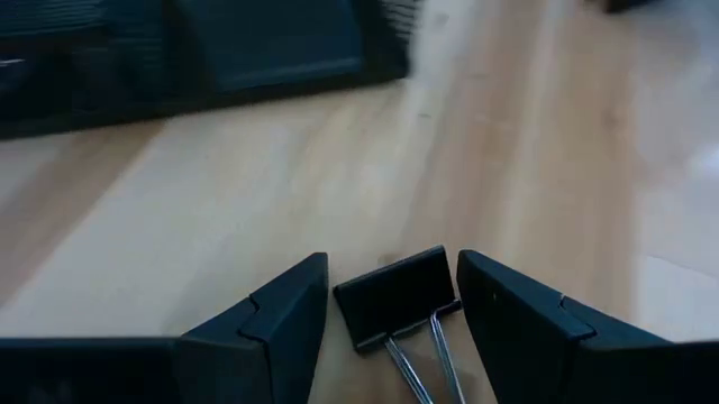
From the point at (345, 281), how far is the point at (398, 146)? I need it in cm. That's roughly 5.8 centimetres.
How much is the distance from the point at (335, 248) to the point at (469, 88)? I need it in cm. The distance is about 9.8 centimetres.
need distance the point at (106, 276) to the point at (593, 134)
I need it in cm. About 18.9 centimetres apart.
I want to know how far the point at (398, 146) is from the camera. I need it in cm. Maybe 14.3 centimetres.
